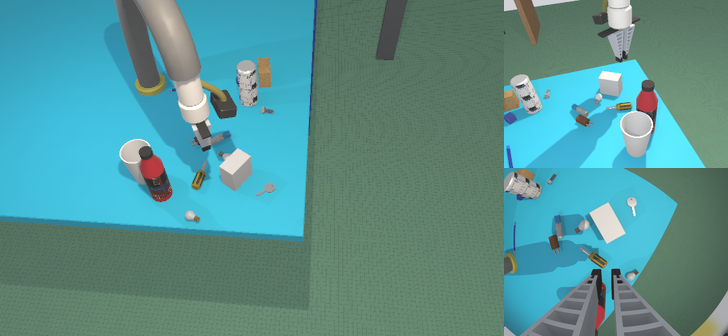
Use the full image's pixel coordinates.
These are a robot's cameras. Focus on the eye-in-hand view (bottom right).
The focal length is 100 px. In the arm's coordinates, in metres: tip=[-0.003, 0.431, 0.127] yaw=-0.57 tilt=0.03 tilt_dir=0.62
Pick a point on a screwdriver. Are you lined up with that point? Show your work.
Screwdriver: pixel (595, 258)
Going straight down, the gripper lands at: (608, 247)
Offset right in the picture ≈ -0.035 m
Offset up in the picture ≈ -0.022 m
Picture right, in the arm's axes = (cos(yaw), sin(yaw)) = (cos(-0.57), sin(-0.57)) = (0.842, -0.540)
Picture up, in the arm's axes = (-sin(yaw), cos(yaw)) = (0.540, 0.842)
Move = offset right × picture right + offset up × picture up = -0.035 × (0.842, -0.540) + (-0.022) × (0.540, 0.842) = (-0.041, 0.000) m
New position = tip + move = (-0.003, 0.431) + (-0.041, 0.000) = (-0.044, 0.431) m
Distance to move = √((-0.041)² + 0.000²) = 0.041 m
Lined up (within 0.02 m)? 0.041 ≥ 0.02, so no
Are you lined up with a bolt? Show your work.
Bolt: pixel (552, 179)
Going straight down, the gripper lands at: (608, 247)
Offset right in the picture ≈ -0.176 m
Offset up in the picture ≈ 0.221 m
Picture right, in the arm's axes = (cos(yaw), sin(yaw)) = (cos(-0.57), sin(-0.57)) = (0.842, -0.540)
Picture up, in the arm's axes = (-sin(yaw), cos(yaw)) = (0.540, 0.842)
Move = offset right × picture right + offset up × picture up = -0.176 × (0.842, -0.540) + 0.221 × (0.540, 0.842) = (-0.029, 0.281) m
New position = tip + move = (-0.003, 0.431) + (-0.029, 0.281) = (-0.032, 0.712) m
Distance to move = √((-0.029)² + 0.281²) = 0.282 m
Lined up (within 0.02 m)? 0.282 ≥ 0.02, so no
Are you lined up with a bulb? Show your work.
Bulb: pixel (582, 226)
Going straight down, the gripper lands at: (608, 247)
Offset right in the picture ≈ -0.064 m
Offset up in the picture ≈ 0.060 m
Picture right, in the arm's axes = (cos(yaw), sin(yaw)) = (cos(-0.57), sin(-0.57)) = (0.842, -0.540)
Picture up, in the arm's axes = (-sin(yaw), cos(yaw)) = (0.540, 0.842)
Move = offset right × picture right + offset up × picture up = -0.064 × (0.842, -0.540) + 0.060 × (0.540, 0.842) = (-0.021, 0.085) m
New position = tip + move = (-0.003, 0.431) + (-0.021, 0.085) = (-0.024, 0.516) m
Distance to move = √((-0.021)² + 0.085²) = 0.088 m
Lined up (within 0.02 m)? 0.088 ≥ 0.02, so no
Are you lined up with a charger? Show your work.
Charger: pixel (554, 243)
Going straight down, the gripper lands at: (608, 247)
Offset right in the picture ≈ -0.151 m
Offset up in the picture ≈ 0.021 m
Picture right, in the arm's axes = (cos(yaw), sin(yaw)) = (cos(-0.57), sin(-0.57)) = (0.842, -0.540)
Picture up, in the arm's axes = (-sin(yaw), cos(yaw)) = (0.540, 0.842)
Move = offset right × picture right + offset up × picture up = -0.151 × (0.842, -0.540) + 0.021 × (0.540, 0.842) = (-0.116, 0.099) m
New position = tip + move = (-0.003, 0.431) + (-0.116, 0.099) = (-0.119, 0.530) m
Distance to move = √((-0.116)² + 0.099²) = 0.153 m
Lined up (within 0.02 m)? 0.153 ≥ 0.02, so no
